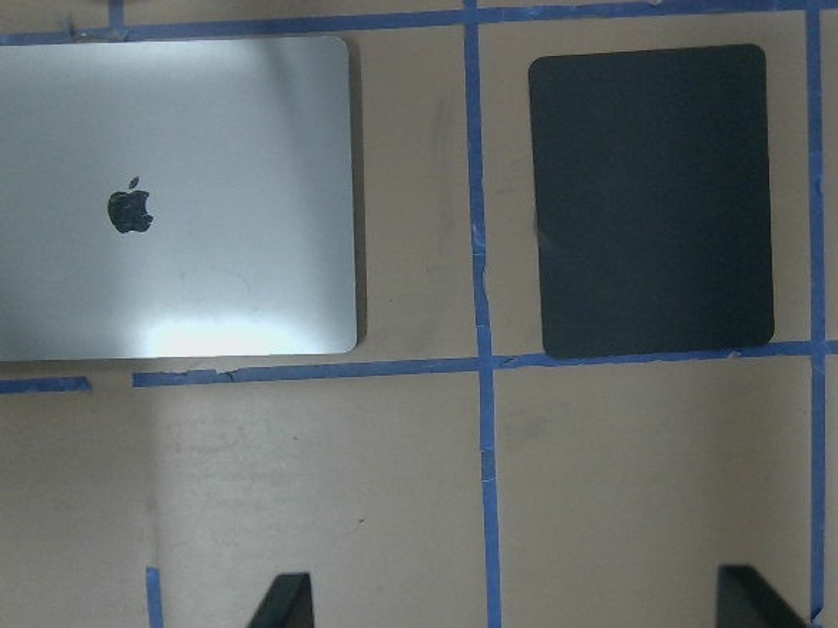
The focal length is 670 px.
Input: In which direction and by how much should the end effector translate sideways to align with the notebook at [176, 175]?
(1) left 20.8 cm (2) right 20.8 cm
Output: (1) left 20.8 cm
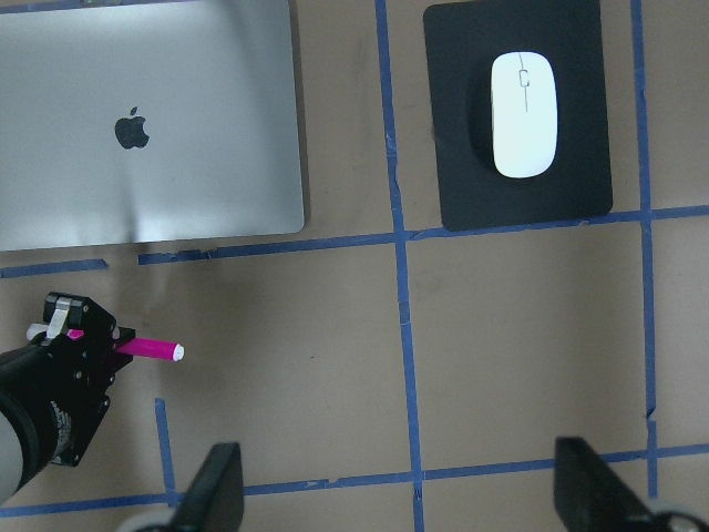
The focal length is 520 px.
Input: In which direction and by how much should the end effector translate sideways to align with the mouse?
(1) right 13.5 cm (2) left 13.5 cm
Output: (1) right 13.5 cm
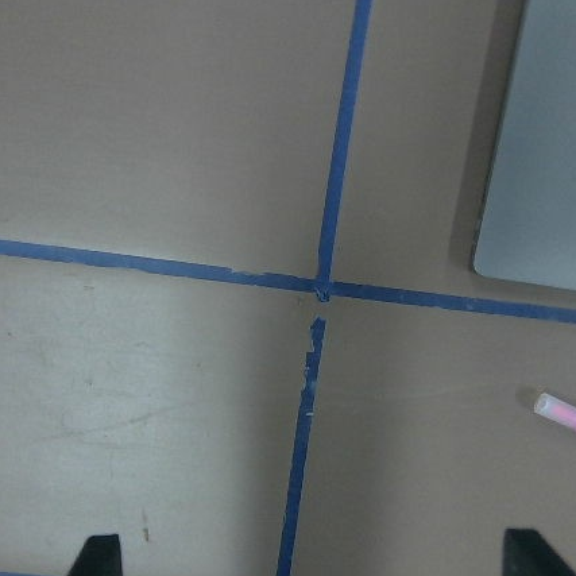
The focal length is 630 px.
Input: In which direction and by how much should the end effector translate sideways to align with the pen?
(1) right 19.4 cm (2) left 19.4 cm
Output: (1) right 19.4 cm
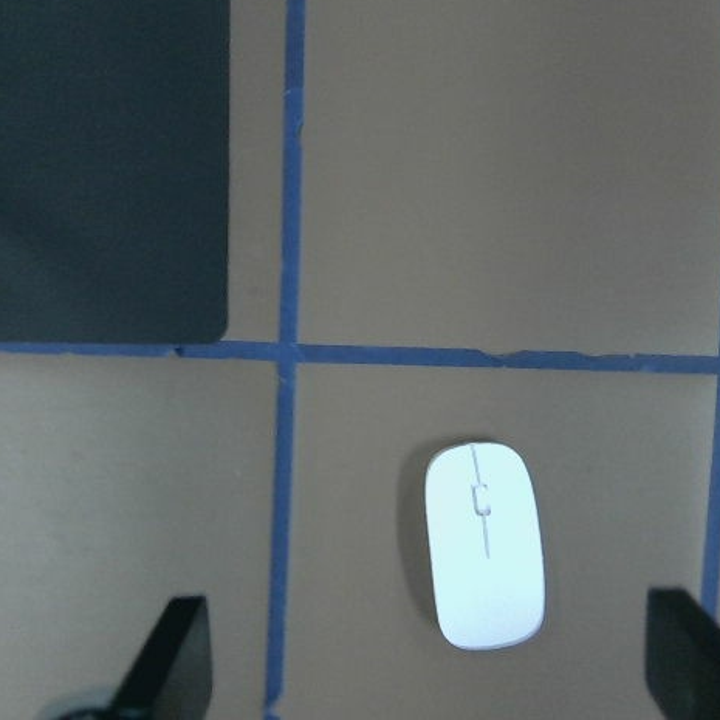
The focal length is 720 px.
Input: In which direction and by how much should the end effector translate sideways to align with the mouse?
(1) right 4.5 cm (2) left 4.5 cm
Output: (1) right 4.5 cm
